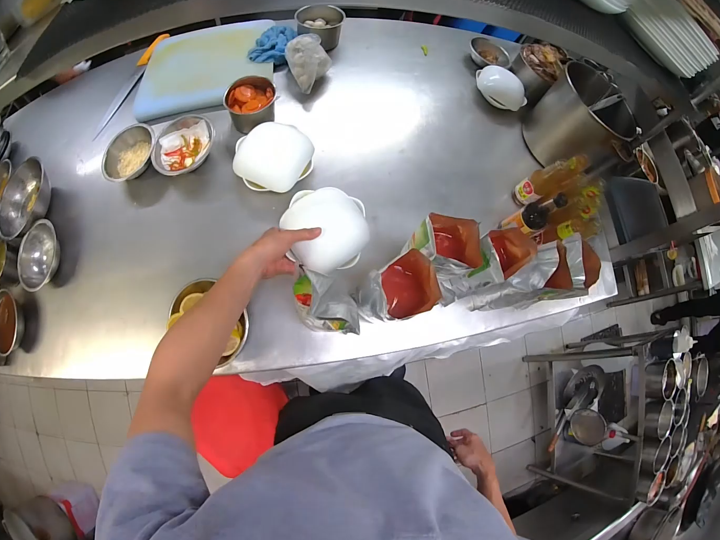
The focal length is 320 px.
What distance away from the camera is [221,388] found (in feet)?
2.845

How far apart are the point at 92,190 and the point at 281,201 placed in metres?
0.516

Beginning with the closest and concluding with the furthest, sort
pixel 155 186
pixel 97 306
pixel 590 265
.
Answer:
pixel 590 265, pixel 97 306, pixel 155 186

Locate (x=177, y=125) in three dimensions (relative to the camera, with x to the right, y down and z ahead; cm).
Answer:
(-39.8, -31.4, 56.5)

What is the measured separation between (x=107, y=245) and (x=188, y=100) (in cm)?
39.6

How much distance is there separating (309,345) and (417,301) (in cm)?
24.0

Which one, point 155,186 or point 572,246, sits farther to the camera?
point 155,186

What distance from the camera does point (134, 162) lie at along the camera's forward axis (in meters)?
0.606

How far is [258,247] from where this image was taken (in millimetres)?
475

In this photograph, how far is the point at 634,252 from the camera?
2.574 feet

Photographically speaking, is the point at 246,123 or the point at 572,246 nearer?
the point at 572,246

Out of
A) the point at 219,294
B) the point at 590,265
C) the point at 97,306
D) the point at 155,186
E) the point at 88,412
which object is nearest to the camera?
the point at 219,294

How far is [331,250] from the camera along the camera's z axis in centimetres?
57.4

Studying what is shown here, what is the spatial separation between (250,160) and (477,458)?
0.751m

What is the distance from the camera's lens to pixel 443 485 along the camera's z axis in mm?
285

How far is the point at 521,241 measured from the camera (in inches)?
18.66

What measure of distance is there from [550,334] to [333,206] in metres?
1.603

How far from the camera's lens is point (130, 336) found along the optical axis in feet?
1.739

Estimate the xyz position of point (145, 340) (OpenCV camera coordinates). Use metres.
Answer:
(-0.431, 0.140, 0.531)

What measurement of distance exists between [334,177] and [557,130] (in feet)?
1.980

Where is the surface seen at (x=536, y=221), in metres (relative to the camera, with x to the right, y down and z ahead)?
(0.371, -0.101, 0.598)

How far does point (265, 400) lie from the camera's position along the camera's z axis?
0.891 meters

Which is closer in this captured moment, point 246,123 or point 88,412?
point 246,123
